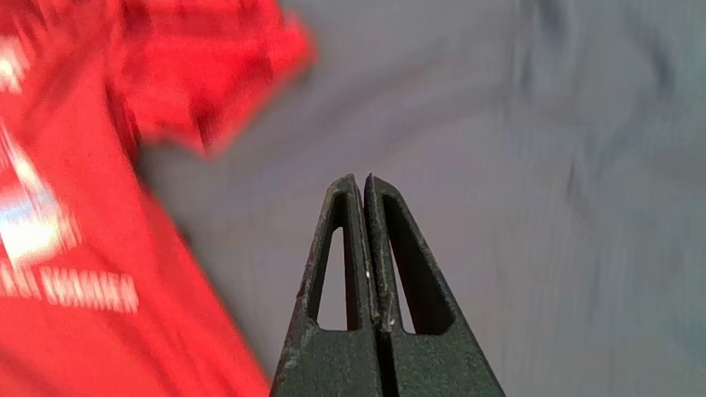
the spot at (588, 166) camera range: 0.32 m
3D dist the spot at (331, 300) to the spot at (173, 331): 0.11 m
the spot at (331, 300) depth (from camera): 0.30 m
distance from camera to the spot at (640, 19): 0.33 m
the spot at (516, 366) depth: 0.31 m
